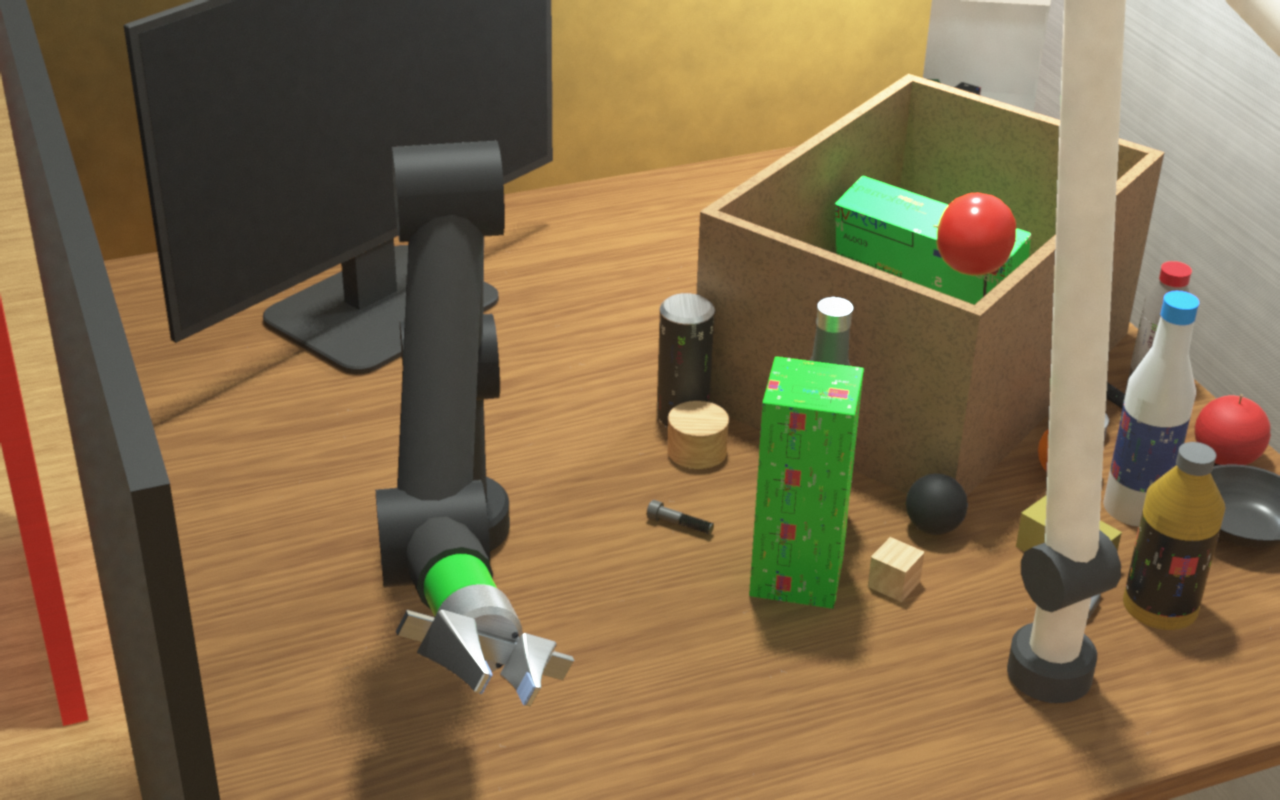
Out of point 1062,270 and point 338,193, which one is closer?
point 1062,270

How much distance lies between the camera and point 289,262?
185.4 centimetres

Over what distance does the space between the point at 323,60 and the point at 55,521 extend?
4.859 ft

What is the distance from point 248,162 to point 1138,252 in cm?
91.8

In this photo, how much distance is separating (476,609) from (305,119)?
2.389 feet

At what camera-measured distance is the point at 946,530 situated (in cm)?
167.1

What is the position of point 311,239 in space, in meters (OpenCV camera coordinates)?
(-0.336, -0.164, 1.864)

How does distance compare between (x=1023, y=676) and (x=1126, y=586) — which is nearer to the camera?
(x=1023, y=676)

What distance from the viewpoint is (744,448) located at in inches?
70.85

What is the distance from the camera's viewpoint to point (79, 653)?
2.741 meters

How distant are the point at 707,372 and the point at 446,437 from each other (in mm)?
483

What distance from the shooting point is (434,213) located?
1.369 meters

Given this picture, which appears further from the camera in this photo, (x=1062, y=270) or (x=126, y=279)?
(x=126, y=279)

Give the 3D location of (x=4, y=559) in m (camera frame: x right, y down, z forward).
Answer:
(-1.017, 0.255, 2.917)

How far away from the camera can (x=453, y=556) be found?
130.4cm

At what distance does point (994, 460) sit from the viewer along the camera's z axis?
1772 millimetres

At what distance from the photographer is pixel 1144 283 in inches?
91.33
